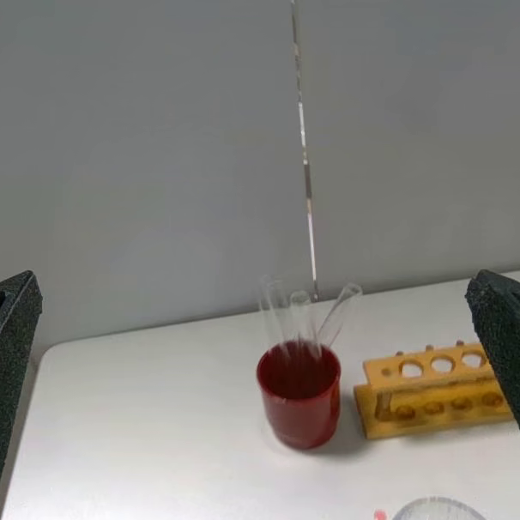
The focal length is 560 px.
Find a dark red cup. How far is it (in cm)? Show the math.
Pixel: (298, 376)
Edge pixels: (296, 448), (299, 342)
Size in pixels = √((299 − 296)² + (448 − 342)²) = 106 px
Physical size ≈ 10.8 cm
Depth = focal length × physical size / size in pixels = 560 × 10.8 / 106 = 57.1 cm
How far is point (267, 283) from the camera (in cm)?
72.0
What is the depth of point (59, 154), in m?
0.59
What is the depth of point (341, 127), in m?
0.58
